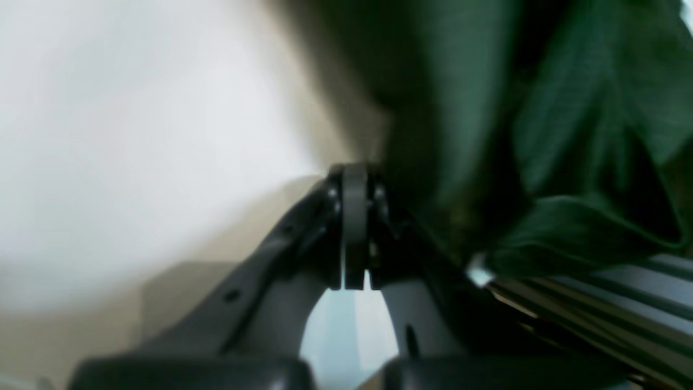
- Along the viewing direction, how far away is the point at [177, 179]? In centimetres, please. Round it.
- 10cm
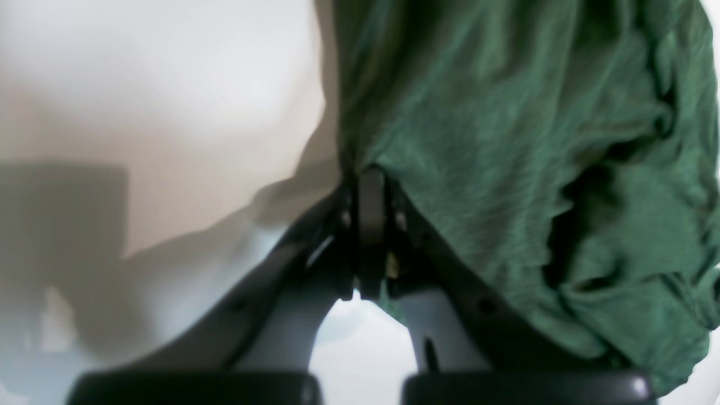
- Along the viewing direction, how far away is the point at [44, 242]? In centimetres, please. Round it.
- 9cm
